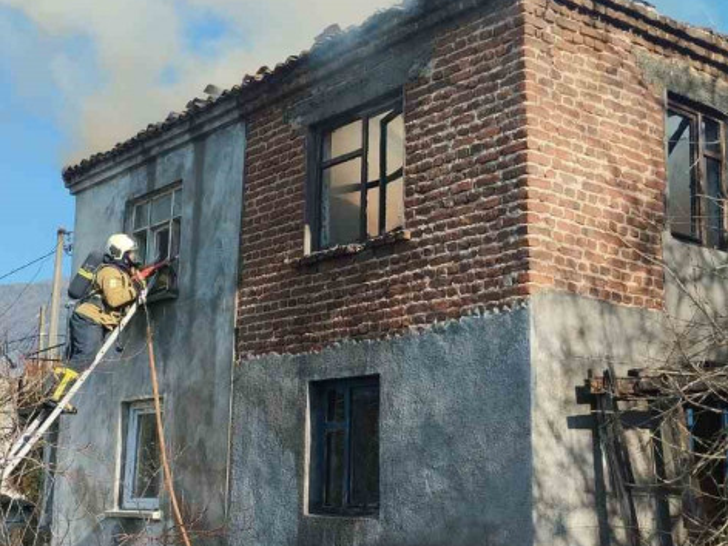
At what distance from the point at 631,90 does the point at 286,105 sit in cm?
341

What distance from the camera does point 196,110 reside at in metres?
12.1

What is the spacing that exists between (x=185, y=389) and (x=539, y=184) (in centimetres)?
487

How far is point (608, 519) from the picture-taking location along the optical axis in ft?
27.2

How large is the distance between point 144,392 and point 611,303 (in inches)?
224

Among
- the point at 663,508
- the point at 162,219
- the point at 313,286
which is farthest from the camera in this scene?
the point at 162,219

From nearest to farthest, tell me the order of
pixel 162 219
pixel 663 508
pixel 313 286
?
pixel 663 508, pixel 313 286, pixel 162 219

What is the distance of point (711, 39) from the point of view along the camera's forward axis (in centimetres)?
1008

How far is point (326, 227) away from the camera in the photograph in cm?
1052

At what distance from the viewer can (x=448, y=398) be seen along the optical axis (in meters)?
8.60

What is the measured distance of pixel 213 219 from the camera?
38.7 ft

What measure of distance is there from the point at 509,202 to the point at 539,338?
1.10 metres

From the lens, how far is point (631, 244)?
9070 millimetres

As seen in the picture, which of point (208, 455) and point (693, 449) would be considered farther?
point (208, 455)

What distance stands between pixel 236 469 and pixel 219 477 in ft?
1.00

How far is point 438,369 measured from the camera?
872 centimetres

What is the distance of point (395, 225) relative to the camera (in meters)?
9.80

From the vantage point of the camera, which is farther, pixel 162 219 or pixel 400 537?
pixel 162 219

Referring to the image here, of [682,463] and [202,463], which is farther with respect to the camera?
[202,463]

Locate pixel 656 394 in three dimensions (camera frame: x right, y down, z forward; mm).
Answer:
(2161, 899, 8309)

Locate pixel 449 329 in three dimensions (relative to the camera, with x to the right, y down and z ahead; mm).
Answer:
(673, 445, 8730)

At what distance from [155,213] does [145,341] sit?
5.50 ft

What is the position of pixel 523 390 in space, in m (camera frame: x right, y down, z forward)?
(1.15, 0.86, 8.04)
